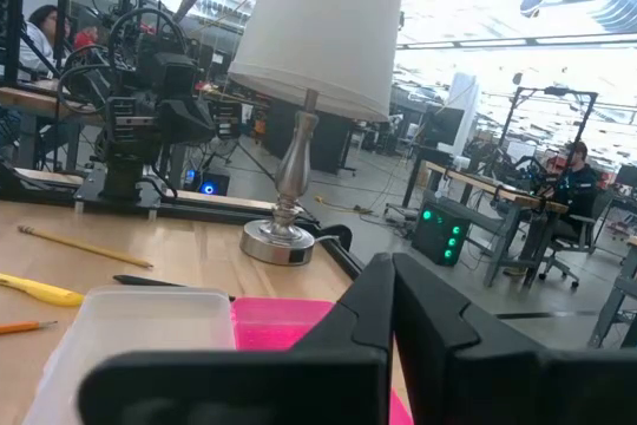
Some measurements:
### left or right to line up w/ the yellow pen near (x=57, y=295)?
Left for the yellow pen near (x=57, y=295).

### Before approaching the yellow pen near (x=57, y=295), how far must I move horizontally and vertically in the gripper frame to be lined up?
You'd move 32.2 cm left and 16.2 cm down.

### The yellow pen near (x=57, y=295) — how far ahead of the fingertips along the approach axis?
23.7 cm along the approach axis.

